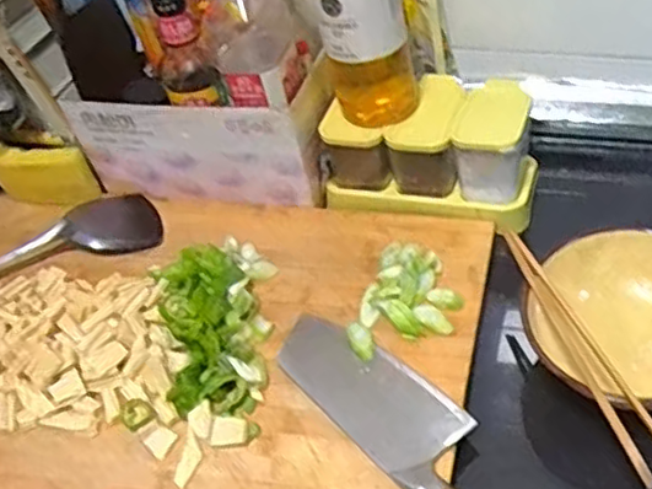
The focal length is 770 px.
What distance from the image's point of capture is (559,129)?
0.812 metres

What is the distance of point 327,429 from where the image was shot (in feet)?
2.056

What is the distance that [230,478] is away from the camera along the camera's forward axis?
0.610 metres

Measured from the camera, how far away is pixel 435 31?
0.801 m

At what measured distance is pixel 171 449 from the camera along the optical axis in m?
0.634

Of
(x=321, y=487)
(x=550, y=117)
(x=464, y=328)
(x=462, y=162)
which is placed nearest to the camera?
(x=321, y=487)

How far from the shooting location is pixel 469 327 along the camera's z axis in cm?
65.9

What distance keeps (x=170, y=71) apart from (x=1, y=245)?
249mm

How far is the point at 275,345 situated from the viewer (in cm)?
69.1

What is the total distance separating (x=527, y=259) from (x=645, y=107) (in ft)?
0.918

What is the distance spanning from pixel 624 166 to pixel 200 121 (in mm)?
455

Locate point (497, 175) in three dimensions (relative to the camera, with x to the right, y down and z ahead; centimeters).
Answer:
(16.7, -6.7, 72.7)

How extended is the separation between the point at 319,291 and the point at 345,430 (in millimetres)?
145

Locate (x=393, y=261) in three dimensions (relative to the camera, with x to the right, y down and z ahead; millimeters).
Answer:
(64, 15, 713)

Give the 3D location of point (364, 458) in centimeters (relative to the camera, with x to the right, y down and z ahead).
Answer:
(3.1, 16.3, 59.7)

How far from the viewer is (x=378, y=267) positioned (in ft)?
2.353

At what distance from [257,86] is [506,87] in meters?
0.244

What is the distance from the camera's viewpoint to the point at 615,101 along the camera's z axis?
2.566 ft

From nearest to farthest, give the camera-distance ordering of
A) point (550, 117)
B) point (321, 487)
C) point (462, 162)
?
point (321, 487) < point (462, 162) < point (550, 117)

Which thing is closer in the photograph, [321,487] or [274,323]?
[321,487]

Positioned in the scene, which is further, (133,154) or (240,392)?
(133,154)

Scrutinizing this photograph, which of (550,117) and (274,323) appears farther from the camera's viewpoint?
(550,117)

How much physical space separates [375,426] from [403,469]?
4.5 cm
